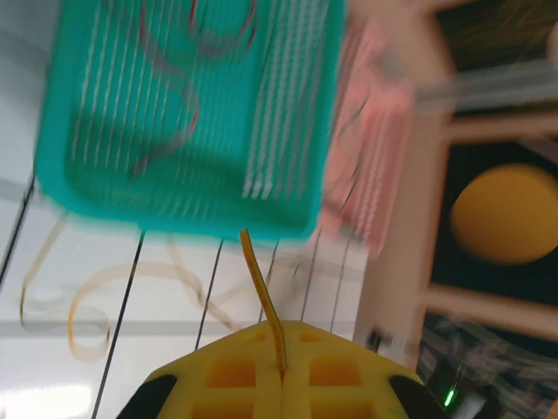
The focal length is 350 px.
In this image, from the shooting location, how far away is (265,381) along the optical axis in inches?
2.45

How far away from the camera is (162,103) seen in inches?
13.18

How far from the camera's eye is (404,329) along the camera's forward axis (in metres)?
0.685

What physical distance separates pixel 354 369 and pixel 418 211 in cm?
71.6

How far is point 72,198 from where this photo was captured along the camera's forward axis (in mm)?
189

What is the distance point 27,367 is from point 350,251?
0.509m

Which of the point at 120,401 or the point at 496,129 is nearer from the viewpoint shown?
the point at 120,401

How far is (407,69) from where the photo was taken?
27.92 inches

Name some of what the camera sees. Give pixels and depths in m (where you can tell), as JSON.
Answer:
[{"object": "yellow cable", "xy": [261, 289]}, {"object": "green basket", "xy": [174, 218], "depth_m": 0.239}]

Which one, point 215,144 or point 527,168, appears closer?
point 215,144

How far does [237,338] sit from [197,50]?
1.154 feet

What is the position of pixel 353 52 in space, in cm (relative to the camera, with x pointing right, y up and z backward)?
(11.7, 24.4, -52.8)

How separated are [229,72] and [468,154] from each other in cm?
53.8

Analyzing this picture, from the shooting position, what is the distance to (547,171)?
2.002 feet

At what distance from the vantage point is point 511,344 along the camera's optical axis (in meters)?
0.581

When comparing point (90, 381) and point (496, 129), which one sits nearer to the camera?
point (90, 381)

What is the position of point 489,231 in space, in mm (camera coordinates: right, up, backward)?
(398, -38, -642)

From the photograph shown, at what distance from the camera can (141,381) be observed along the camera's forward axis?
1.119ft
